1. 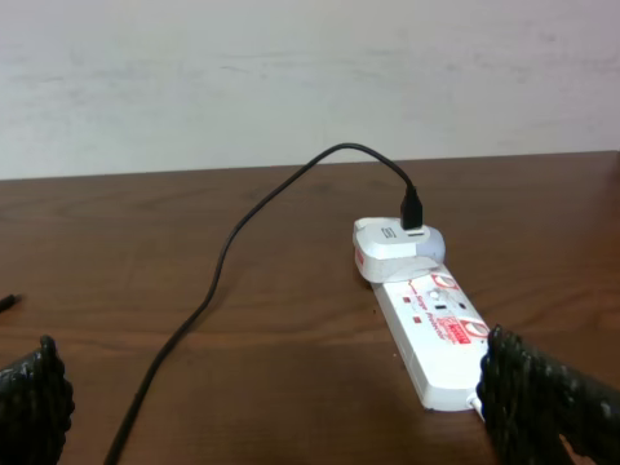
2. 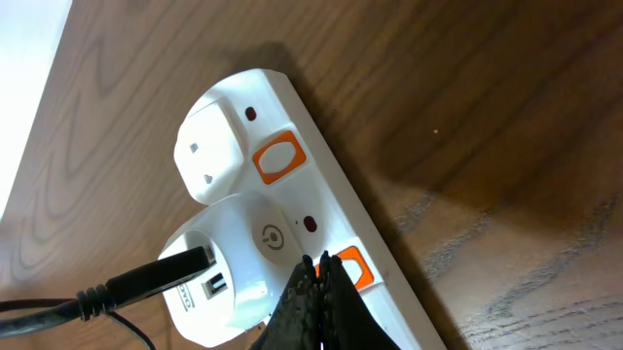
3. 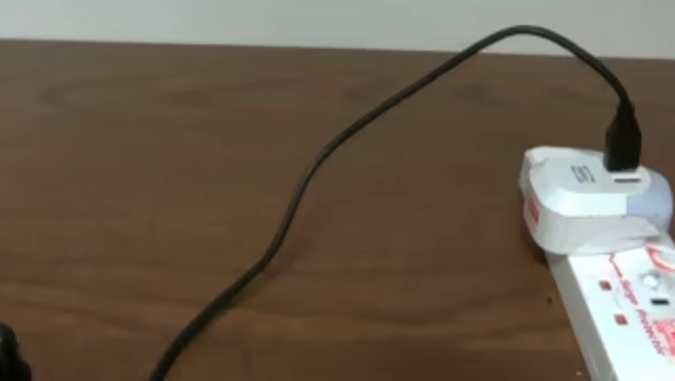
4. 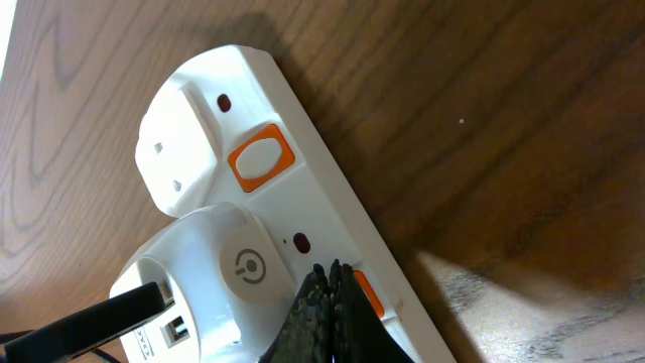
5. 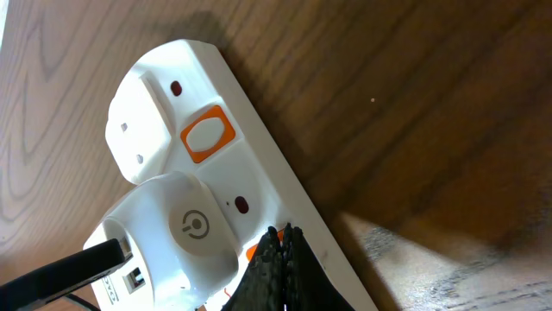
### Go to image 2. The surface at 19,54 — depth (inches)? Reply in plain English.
12.4 inches or so.

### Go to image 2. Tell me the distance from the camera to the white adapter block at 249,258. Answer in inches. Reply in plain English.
About 4.1 inches.

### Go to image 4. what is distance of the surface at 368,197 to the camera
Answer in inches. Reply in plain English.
Somewhere near 4.5 inches.

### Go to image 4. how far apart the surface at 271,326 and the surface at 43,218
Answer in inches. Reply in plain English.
They're about 13.5 inches apart.

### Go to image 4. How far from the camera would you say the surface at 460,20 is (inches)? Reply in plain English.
It's 3.6 inches away.

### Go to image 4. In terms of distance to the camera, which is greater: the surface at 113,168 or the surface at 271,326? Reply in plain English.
The surface at 113,168 is more distant.

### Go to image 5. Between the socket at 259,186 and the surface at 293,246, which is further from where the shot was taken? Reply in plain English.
The socket at 259,186 is the farther one.

